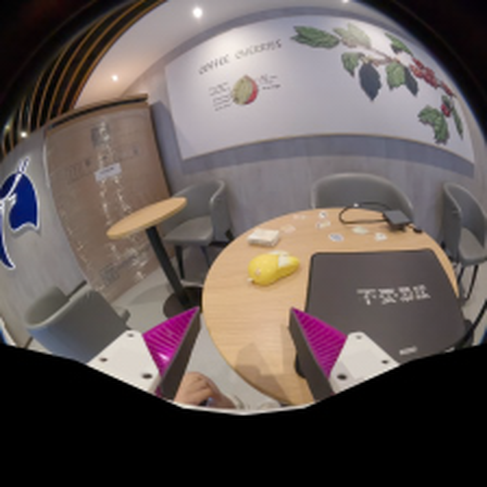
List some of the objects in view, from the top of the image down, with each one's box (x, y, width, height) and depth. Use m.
- gray chair: [311, 174, 102, 48], 1.036 m
- gray chair: [161, 180, 72, 98], 1.764 m
- small round wooden table: [107, 198, 95, 119], 0.901 m
- small round wooden table: [202, 209, 257, 195], 0.240 m
- black power adapter: [383, 211, 28, 19], 0.337 m
- yellow plush toy: [248, 250, 52, 35], 0.307 m

